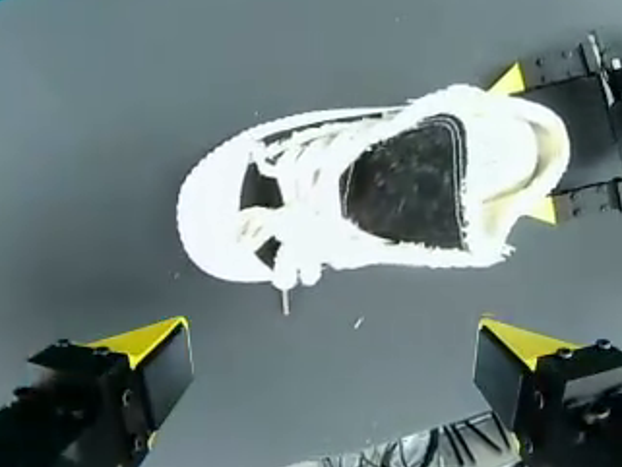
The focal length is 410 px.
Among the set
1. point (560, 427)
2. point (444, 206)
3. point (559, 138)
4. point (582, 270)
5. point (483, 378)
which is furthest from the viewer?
point (582, 270)

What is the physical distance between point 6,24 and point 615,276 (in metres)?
0.597

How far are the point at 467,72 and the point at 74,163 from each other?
1.004 feet

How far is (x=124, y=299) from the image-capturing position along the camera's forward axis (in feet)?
0.944

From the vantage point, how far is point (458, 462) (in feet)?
2.993

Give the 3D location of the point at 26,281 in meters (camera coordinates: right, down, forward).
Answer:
(-0.239, 0.048, 0.283)

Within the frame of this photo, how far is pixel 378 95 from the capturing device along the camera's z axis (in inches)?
10.78

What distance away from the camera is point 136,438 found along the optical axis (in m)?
0.078

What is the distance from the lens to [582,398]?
2.53 inches

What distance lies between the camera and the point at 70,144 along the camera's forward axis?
26.9 centimetres

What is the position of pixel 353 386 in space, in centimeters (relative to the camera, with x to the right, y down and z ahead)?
(3.2, 12.1, 30.5)

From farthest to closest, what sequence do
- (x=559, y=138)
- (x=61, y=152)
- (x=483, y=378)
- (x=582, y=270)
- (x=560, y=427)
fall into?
(x=582, y=270), (x=61, y=152), (x=559, y=138), (x=483, y=378), (x=560, y=427)

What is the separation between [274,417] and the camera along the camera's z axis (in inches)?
12.05

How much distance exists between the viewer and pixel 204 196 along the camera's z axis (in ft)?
0.797

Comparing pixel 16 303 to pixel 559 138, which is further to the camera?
pixel 16 303

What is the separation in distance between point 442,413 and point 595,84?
0.299m

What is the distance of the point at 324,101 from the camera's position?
0.896ft

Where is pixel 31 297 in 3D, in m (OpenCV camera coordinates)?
(-0.234, 0.061, 0.285)

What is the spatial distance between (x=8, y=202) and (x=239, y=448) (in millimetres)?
278

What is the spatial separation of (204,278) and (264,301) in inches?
1.81

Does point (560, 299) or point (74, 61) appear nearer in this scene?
point (74, 61)

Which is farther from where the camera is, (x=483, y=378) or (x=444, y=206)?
(x=444, y=206)

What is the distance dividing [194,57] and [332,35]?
3.94 inches
